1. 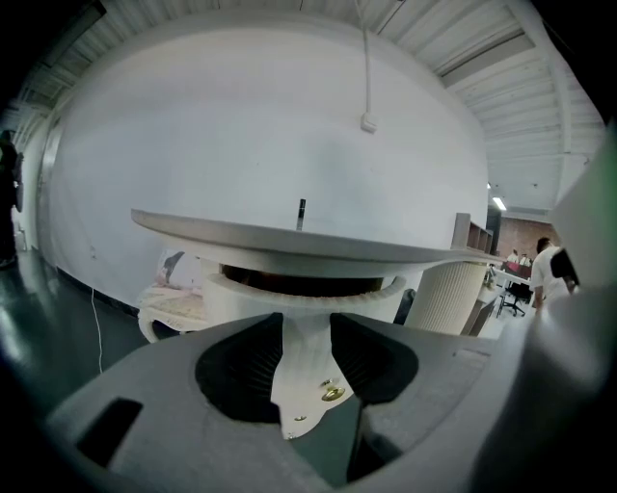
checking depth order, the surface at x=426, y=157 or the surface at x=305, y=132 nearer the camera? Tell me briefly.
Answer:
The surface at x=305, y=132, I think.
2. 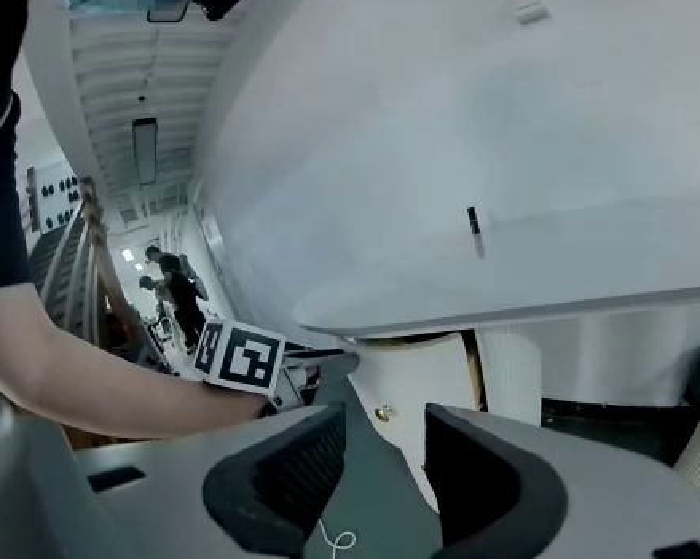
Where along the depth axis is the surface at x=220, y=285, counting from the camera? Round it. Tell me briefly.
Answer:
Close to 366 cm.
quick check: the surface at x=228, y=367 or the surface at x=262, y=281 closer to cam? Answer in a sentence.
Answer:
That would be the surface at x=228, y=367.
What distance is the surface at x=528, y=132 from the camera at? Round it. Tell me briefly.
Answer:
Roughly 47 cm from the viewpoint.
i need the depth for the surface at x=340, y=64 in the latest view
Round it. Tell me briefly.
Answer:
Roughly 79 cm.
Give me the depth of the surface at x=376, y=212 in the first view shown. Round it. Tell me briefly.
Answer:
Approximately 73 cm.
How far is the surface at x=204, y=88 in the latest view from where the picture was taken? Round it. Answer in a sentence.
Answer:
The camera is 176 cm from the surface at x=204, y=88 in the latest view.
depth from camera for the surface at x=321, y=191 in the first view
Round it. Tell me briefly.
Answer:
About 65 cm.
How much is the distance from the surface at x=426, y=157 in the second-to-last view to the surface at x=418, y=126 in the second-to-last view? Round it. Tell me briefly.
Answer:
Around 23 cm.
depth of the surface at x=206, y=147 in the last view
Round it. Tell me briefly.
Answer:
Roughly 219 cm.
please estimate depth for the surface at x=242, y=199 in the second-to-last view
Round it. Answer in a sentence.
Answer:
Its depth is about 59 cm.
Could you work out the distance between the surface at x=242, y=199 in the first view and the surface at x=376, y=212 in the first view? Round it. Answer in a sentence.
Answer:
My estimate is 67 cm.
